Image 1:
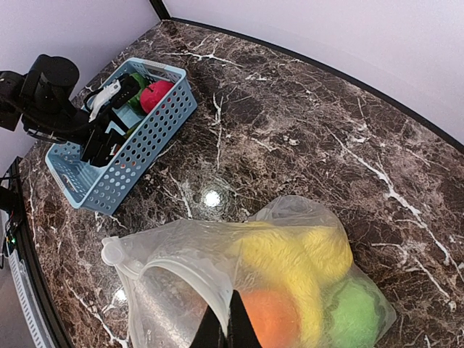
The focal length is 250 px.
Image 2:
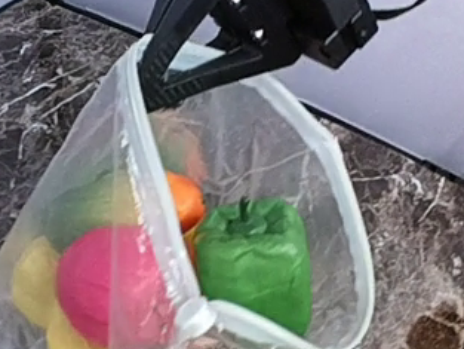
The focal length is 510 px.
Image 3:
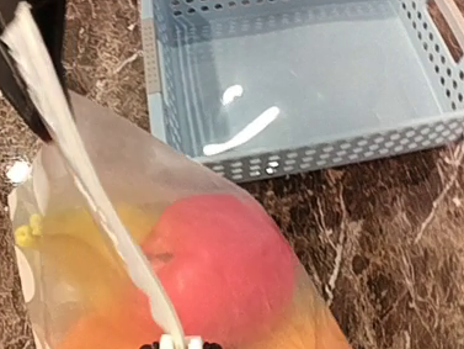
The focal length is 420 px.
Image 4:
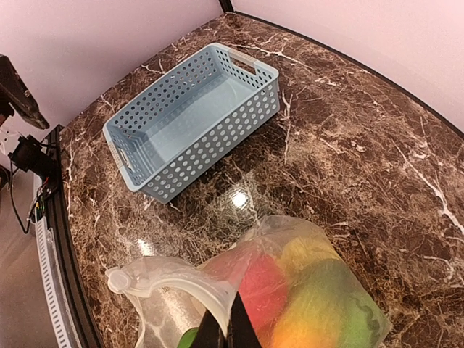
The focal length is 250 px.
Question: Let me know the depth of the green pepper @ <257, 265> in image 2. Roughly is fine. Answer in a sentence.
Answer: The depth of the green pepper @ <257, 265> in image 2 is 28 centimeters.

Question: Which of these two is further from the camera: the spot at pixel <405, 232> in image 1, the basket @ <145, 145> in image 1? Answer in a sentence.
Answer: Given the spot at pixel <405, 232> in image 1 and the basket @ <145, 145> in image 1, the farther one from the lens is the basket @ <145, 145> in image 1.

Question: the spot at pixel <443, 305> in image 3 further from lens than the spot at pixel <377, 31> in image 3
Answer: No.

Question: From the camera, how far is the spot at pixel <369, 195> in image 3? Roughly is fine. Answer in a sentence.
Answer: From where the picture was taken, the spot at pixel <369, 195> in image 3 is about 37 centimeters away.

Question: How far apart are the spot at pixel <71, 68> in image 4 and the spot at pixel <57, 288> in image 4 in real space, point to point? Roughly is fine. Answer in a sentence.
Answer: The 3D distance between the spot at pixel <71, 68> in image 4 and the spot at pixel <57, 288> in image 4 comes to 62 centimeters.

